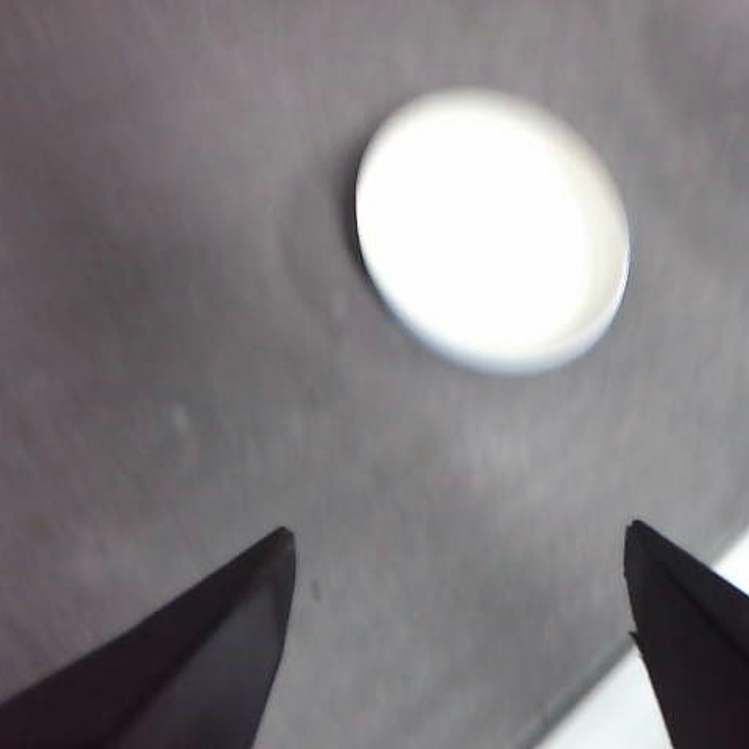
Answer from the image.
Compute the distance along the gripper's forward axis from the finger tips to the white plate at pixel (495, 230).
=> 42.0 centimeters or so.
right shift needed to reach the white plate? Reply YES or NO.
=> YES
